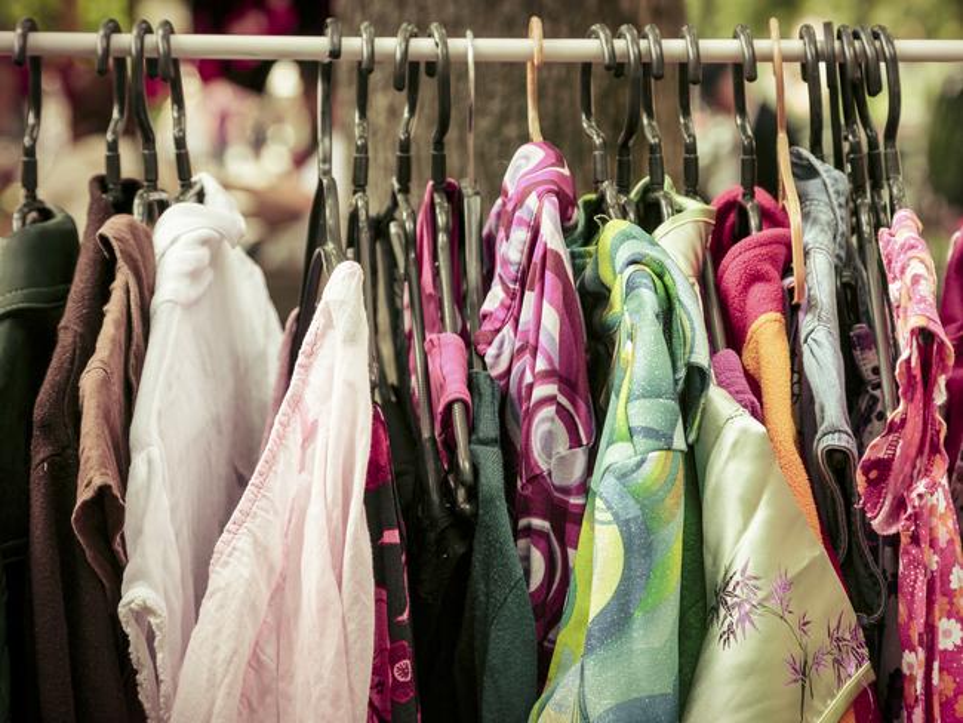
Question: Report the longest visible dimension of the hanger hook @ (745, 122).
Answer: 110 mm

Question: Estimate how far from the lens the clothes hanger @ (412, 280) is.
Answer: 904 mm

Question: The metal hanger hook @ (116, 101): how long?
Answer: 92 mm

